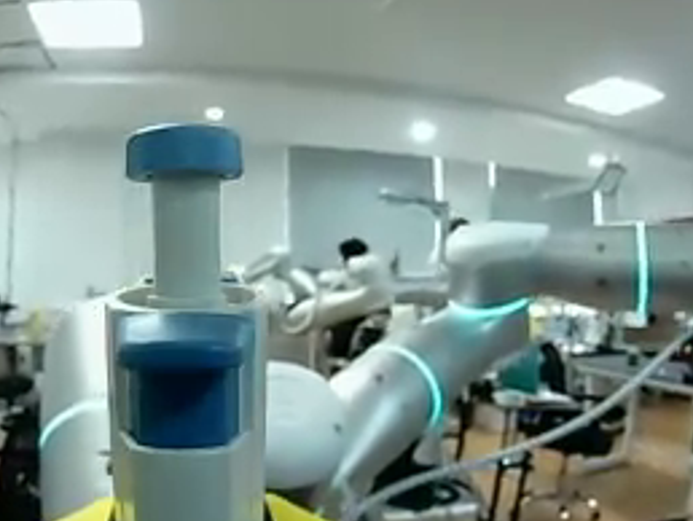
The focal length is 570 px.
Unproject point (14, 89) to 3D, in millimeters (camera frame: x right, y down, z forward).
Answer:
(-2224, -1239, 3348)

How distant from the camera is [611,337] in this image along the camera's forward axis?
471.7cm

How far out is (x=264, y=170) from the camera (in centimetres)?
546.6

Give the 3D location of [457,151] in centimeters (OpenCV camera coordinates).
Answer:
(118.7, -110.6, 578.8)

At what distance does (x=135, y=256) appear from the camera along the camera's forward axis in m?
4.91

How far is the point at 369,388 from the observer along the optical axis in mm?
519

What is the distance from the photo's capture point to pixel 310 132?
202.17 inches

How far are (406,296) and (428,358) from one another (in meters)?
1.68

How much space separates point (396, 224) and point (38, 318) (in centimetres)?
353.6

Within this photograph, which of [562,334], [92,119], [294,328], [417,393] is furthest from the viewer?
[562,334]

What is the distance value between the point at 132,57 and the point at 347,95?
1.54 meters

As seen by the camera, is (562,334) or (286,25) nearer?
(286,25)

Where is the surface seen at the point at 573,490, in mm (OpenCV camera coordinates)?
(1468, 1331, 3111)

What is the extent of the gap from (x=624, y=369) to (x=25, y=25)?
13.622 ft

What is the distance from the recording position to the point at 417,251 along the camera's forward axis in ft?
19.14

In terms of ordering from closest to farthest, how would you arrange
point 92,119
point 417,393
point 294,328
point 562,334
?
point 417,393 → point 294,328 → point 92,119 → point 562,334

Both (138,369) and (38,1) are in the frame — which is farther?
(38,1)

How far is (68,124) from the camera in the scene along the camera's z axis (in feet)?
14.33

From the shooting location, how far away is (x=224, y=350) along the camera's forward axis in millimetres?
80

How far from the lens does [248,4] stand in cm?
278.9

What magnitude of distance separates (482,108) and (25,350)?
13.173 feet

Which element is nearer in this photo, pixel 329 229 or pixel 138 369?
pixel 138 369

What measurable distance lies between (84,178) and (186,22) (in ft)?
8.14
